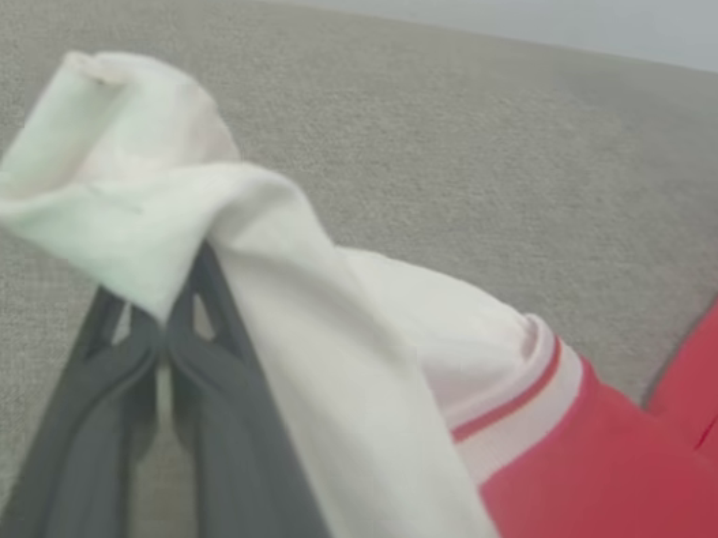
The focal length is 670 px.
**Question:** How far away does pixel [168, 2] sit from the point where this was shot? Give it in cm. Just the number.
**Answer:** 37.3

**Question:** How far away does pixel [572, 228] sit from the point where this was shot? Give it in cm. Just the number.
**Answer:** 32.8

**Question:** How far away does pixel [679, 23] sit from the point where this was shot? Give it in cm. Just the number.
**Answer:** 79.5

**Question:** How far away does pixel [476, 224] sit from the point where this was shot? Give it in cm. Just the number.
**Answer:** 30.2

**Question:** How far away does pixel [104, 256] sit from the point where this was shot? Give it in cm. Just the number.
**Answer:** 8.2

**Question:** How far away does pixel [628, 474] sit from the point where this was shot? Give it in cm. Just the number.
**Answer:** 24.1

